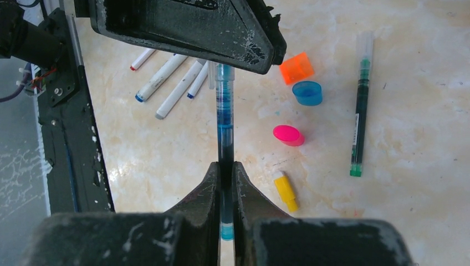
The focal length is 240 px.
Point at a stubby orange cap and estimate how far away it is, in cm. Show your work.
Position in the image: (296, 67)
Endpoints: (282, 74), (309, 62)
Apparent size = sqrt((309 - 282)^2 + (74 - 62)^2) = 30 px
Actual size: about 3.0 cm
Distance = focal length * actual size / apparent size = 240 * 3.0 / 30 = 24.0 cm
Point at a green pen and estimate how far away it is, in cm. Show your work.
Position in the image: (364, 47)
Endpoints: (357, 176), (365, 31)
Apparent size = sqrt((365 - 357)^2 + (176 - 31)^2) = 145 px
Actual size: about 14.5 cm
Distance = focal length * actual size / apparent size = 240 * 14.5 / 145 = 24.0 cm
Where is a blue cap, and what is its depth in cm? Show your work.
Position in the image: (306, 88)
Endpoints: (293, 93), (321, 93)
Apparent size = 321 - 293 = 28 px
Actual size: about 2.6 cm
Distance = focal length * actual size / apparent size = 240 * 2.6 / 28 = 22.3 cm
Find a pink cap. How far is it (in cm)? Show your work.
Position in the image: (286, 133)
Endpoints: (284, 143), (293, 127)
Apparent size = sqrt((293 - 284)^2 + (143 - 127)^2) = 18 px
Actual size: about 1.8 cm
Distance = focal length * actual size / apparent size = 240 * 1.8 / 18 = 24.0 cm
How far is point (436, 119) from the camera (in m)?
0.206
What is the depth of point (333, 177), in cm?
23.1
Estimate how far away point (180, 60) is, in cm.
32.1
